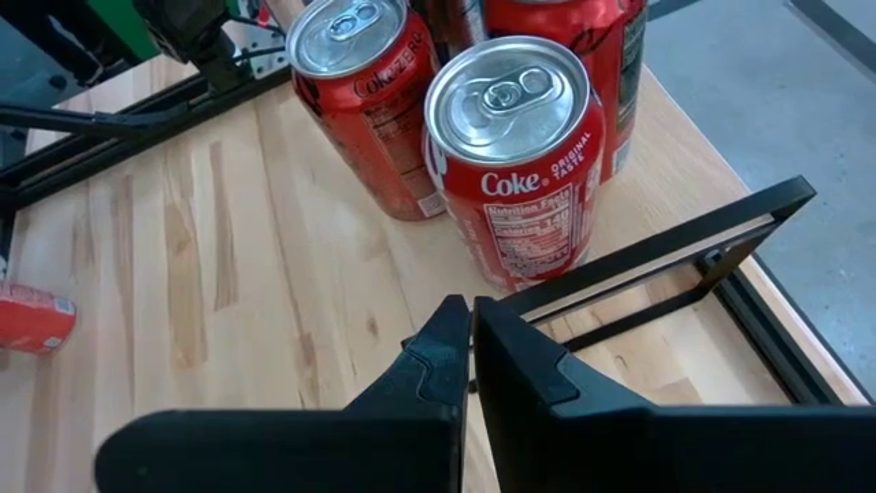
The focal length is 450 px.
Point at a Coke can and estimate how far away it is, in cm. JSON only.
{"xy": [37, 315], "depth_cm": 46.3}
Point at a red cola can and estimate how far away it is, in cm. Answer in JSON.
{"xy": [597, 26], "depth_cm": 16.7}
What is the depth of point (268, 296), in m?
0.458
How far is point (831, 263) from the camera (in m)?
1.072
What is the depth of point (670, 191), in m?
0.241
